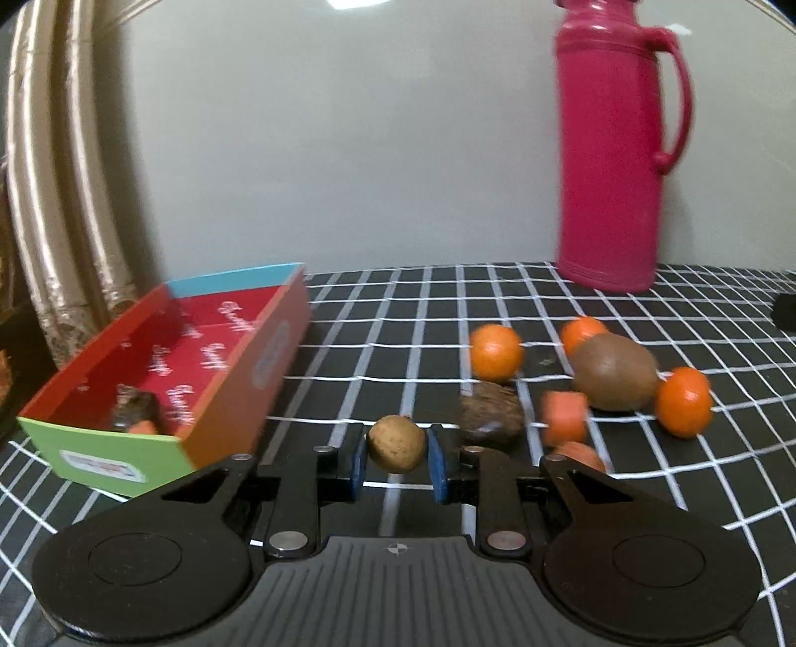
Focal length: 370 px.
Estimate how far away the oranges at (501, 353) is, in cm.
24.9
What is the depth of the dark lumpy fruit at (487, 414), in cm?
20.9
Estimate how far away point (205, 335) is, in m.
0.353
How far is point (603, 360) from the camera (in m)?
0.198
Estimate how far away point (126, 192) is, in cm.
49.0
